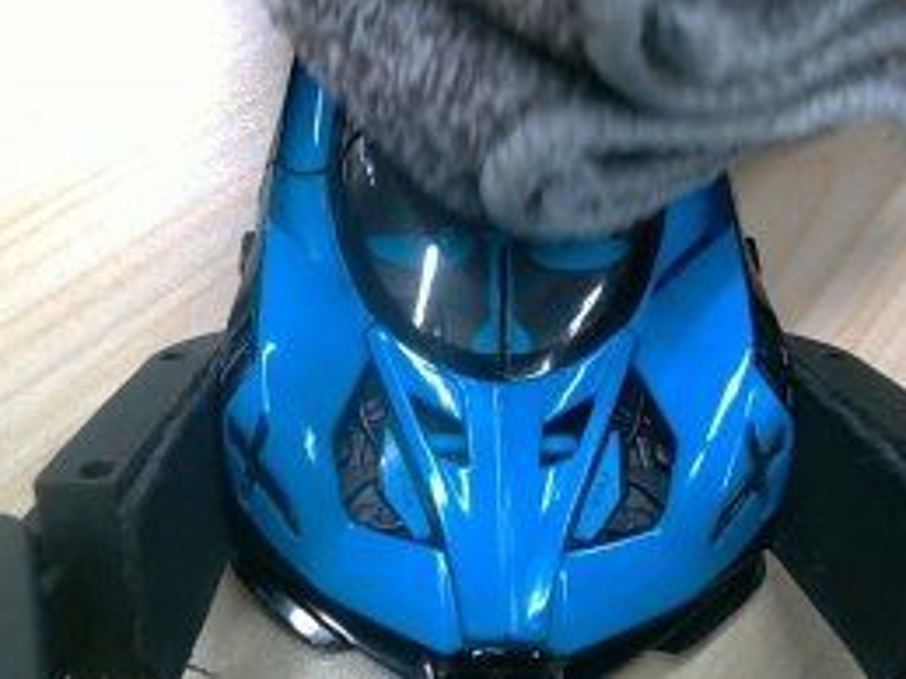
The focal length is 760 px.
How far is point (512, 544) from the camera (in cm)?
7.4
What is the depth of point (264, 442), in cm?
7.8
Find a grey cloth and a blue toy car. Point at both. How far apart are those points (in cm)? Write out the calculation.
Grey cloth: at (564, 54), depth ≈ 7.9 cm
Blue toy car: at (508, 435), depth ≈ 7.7 cm
Offset in the image plane ≈ 4.0 cm
Depth offset = 7.9 − 7.7 = 0.2 cm
Total distance = √(offset in the image plane² + depth offset²) = √(4.0² + 0.2²) = 4.0 cm
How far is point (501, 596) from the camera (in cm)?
7.3
